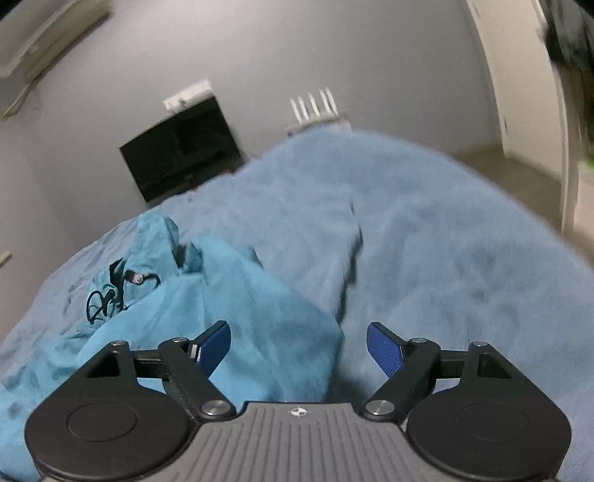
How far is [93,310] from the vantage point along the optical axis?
487 millimetres

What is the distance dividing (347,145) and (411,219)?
1.108 feet

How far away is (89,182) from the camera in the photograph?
1.829 m

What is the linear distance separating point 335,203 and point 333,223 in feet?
0.273

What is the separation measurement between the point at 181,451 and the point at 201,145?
206.6 centimetres

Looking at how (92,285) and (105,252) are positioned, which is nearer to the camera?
(92,285)

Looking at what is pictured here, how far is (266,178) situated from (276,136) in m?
1.275

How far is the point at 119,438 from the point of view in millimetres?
36

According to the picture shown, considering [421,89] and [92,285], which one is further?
[421,89]

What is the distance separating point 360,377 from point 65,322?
74.4cm

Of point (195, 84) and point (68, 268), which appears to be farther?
point (195, 84)

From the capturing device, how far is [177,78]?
1666 mm

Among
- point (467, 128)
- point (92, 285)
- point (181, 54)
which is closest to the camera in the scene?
point (92, 285)

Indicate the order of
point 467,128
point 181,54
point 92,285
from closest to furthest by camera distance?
point 92,285, point 181,54, point 467,128

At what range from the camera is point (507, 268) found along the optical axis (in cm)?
27.6

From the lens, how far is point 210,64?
1.671 meters

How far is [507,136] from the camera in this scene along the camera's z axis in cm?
190.2

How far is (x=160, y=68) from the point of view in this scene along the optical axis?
63.10 inches

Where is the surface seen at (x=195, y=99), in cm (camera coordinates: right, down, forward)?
(-73.5, -103.5, 176.0)

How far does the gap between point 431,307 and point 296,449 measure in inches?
11.89

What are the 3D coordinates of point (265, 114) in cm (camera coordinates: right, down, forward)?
(-23.0, -92.1, 189.8)

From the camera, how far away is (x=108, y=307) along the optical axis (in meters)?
0.497

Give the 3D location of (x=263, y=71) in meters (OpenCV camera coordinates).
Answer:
(-0.240, -1.228, 1.759)
